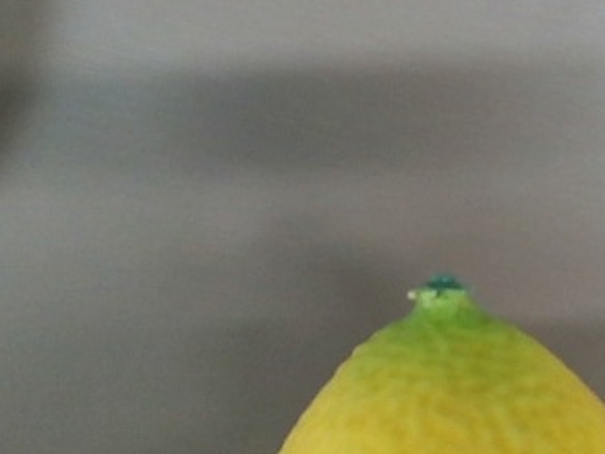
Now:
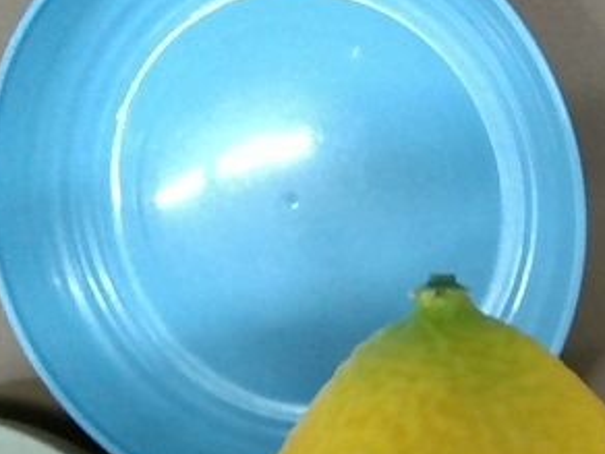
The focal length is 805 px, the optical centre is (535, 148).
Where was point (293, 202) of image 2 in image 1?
out of view
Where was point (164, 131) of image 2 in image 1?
out of view
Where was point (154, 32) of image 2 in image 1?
out of view
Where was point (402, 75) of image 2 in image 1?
out of view
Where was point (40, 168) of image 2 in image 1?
out of view
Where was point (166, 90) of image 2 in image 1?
out of view
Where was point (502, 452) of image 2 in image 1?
moved
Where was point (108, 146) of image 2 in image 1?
out of view
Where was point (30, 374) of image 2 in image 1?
out of view
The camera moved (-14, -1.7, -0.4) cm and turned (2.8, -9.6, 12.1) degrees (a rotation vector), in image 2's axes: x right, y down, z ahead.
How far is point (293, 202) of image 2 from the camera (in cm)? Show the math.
Match in image 1: out of view, so can't triangulate
Depth ≈ 26.1 cm
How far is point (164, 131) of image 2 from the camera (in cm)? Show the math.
Match in image 1: out of view, so can't triangulate
Depth ≈ 26.8 cm
